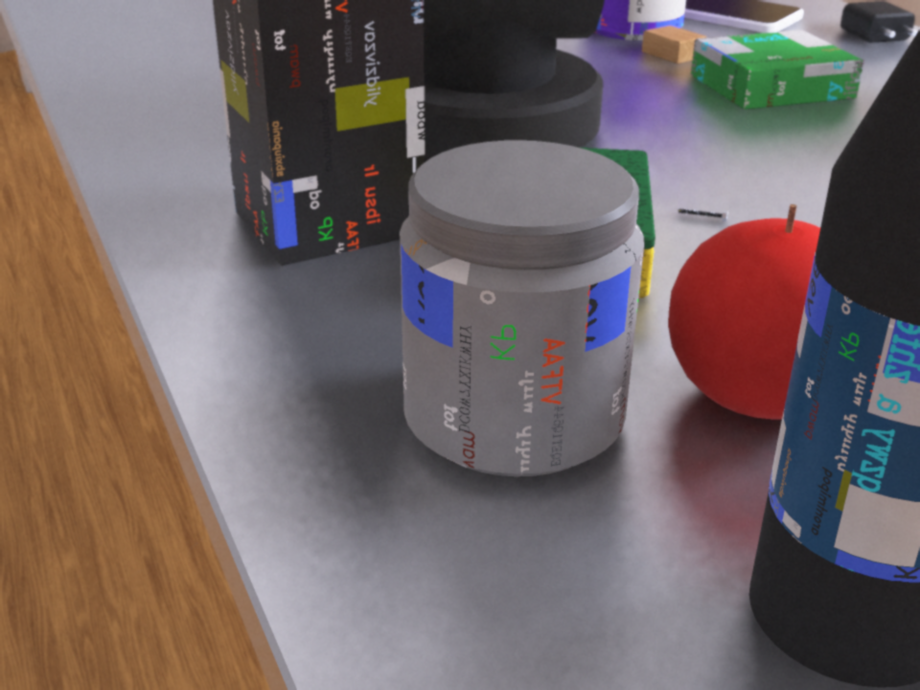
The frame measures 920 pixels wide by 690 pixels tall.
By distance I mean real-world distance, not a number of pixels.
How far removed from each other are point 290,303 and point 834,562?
277 millimetres

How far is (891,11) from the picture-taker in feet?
2.771

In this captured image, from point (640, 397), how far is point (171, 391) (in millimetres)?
185

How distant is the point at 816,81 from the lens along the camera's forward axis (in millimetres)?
720

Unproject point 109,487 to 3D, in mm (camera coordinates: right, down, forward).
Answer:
(-430, 175, 1338)

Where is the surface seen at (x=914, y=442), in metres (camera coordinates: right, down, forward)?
(0.110, 0.023, 0.262)

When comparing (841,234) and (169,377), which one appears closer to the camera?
(841,234)

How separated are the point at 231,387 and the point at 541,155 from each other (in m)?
0.153

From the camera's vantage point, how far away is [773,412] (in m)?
0.393

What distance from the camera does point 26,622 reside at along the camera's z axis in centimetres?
114.6

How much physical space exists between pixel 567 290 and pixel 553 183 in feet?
0.139

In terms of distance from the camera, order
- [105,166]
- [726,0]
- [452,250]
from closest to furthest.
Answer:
[452,250], [105,166], [726,0]

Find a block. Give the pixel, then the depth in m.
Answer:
(670, 43), 0.798 m

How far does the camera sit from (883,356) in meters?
0.256

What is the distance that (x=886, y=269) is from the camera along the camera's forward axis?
247 mm

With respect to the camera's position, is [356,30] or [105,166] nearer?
[356,30]

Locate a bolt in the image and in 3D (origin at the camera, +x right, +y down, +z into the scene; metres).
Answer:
(706, 214), at (0.129, -0.068, 0.568)

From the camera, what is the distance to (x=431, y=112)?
2.014 feet

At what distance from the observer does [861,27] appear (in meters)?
0.849
